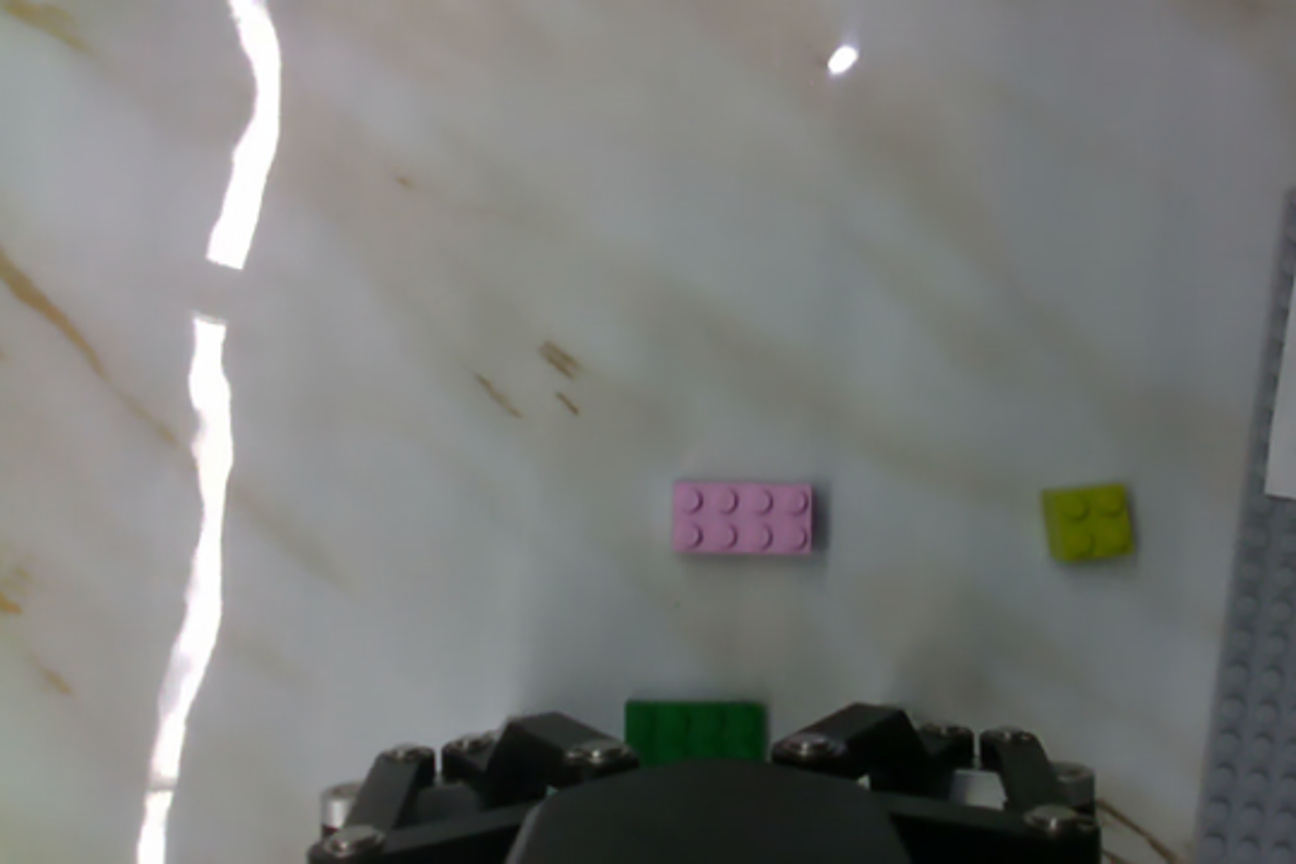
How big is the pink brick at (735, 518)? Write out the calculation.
Actual span ≈ 3.2 cm
Edges: (673, 518), (812, 518)
Apparent span = 812 − 673 = 139 px
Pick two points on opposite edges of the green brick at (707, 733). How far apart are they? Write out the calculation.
Actual span ≈ 3.3 cm
Edges: (625, 733), (766, 733)
Apparent span = 766 − 625 = 141 px
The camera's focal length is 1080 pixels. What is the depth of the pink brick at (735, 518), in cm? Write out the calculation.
Distance = focal length × actual span / apparent span = 1080 × 3.2 / 139 = 24.9 cm
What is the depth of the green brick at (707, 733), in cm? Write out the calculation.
Distance = focal length × actual span / apparent span = 1080 × 3.3 / 141 = 25.3 cm
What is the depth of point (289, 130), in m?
0.257
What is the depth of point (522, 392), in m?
0.256
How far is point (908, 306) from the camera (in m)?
0.258
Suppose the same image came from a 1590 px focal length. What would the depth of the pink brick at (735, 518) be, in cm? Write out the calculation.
Distance = focal length × actual span / apparent span = 1590 × 3.2 / 139 = 36.6 cm
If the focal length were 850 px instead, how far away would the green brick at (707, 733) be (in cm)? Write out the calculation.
Distance = focal length × actual span / apparent span = 850 × 3.3 / 141 = 19.9 cm
